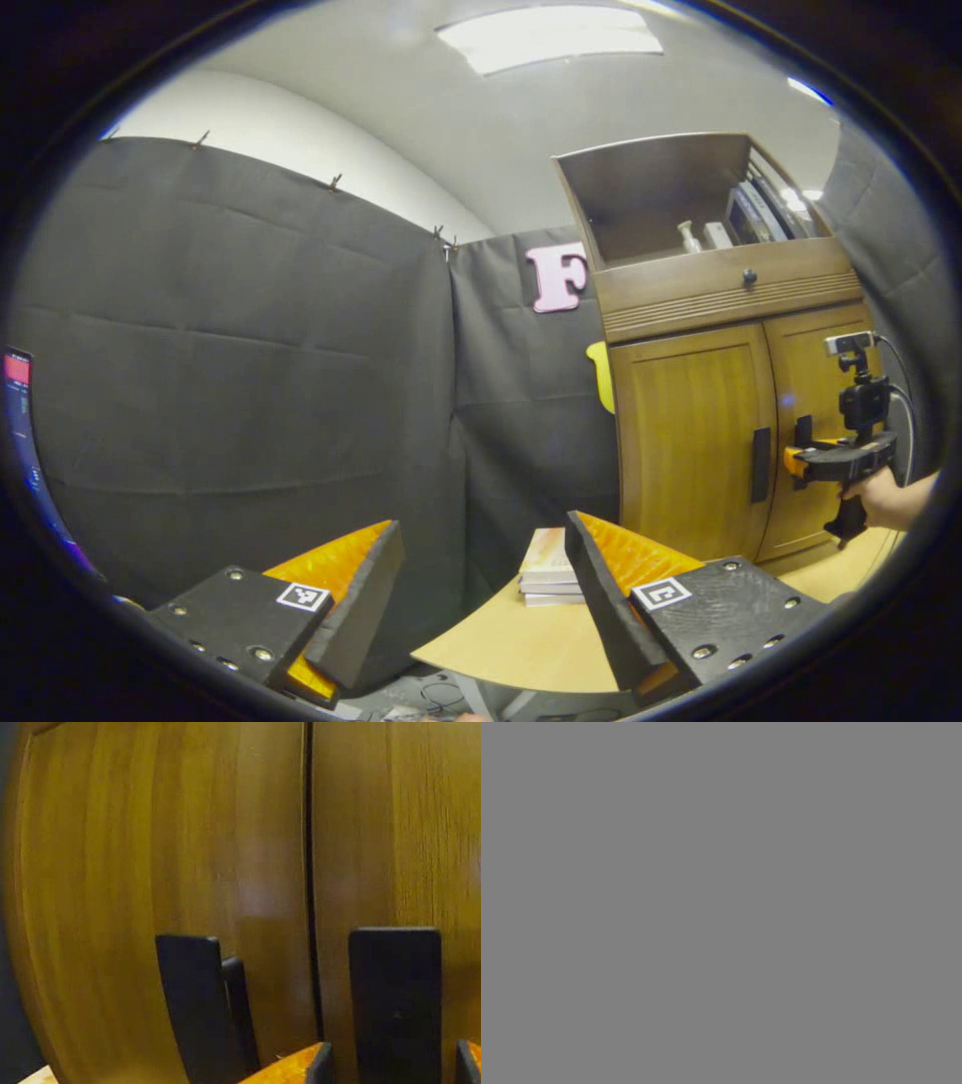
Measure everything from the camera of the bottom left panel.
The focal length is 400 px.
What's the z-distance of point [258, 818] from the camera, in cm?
Roughly 16.4 centimetres.
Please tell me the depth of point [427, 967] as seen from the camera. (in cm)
Approximately 11.8 centimetres.
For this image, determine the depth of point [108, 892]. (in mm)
Somewhere near 223 millimetres.
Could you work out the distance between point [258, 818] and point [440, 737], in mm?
About 83 millimetres, straight-line.
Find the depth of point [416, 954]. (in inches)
It's 4.7 inches away.
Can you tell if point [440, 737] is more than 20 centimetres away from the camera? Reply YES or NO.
NO
